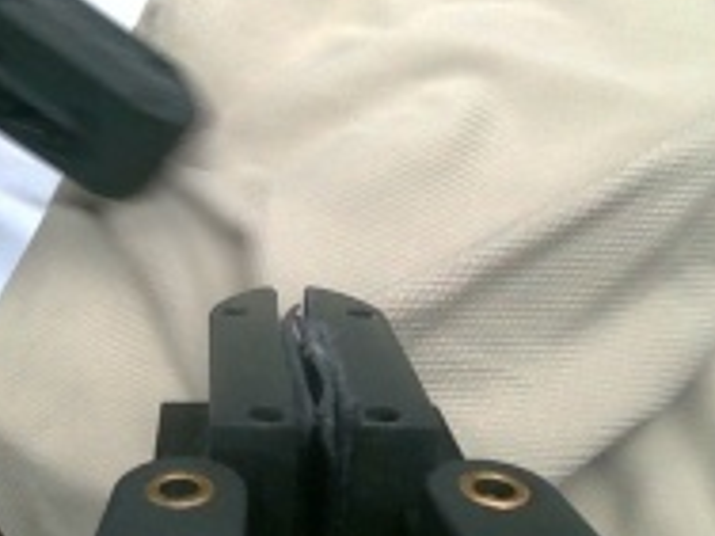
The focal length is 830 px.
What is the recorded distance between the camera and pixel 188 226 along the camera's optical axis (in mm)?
166

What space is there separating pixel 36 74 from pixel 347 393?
0.285 feet

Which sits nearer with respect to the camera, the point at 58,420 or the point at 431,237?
the point at 58,420

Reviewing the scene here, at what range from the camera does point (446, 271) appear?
0.14 metres

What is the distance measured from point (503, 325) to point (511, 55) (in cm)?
8.3

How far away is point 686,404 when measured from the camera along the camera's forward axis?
0.475ft

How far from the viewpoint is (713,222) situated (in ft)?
0.55

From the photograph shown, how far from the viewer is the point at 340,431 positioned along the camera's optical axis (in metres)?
0.08

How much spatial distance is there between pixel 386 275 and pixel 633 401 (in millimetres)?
46

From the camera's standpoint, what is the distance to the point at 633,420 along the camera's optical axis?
0.13 m

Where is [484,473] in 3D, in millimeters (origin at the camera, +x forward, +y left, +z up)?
(77, -11, -19)

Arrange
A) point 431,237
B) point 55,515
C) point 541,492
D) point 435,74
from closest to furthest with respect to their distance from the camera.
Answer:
point 541,492 → point 55,515 → point 431,237 → point 435,74

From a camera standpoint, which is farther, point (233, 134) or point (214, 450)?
point (233, 134)

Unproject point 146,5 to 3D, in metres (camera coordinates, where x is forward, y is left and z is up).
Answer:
(0.217, 0.056, 0.069)

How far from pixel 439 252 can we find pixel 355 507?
8.5 cm

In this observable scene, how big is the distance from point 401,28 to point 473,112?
34 mm

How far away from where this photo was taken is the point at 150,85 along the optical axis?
14.3cm

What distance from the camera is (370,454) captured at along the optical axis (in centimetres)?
7.9

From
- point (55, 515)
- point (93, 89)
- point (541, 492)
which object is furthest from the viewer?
point (93, 89)

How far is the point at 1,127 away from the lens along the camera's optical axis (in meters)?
0.14

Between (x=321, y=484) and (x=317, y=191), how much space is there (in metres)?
0.09

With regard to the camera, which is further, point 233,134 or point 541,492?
point 233,134

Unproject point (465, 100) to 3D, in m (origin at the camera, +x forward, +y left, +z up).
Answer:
(0.189, -0.023, 0.036)
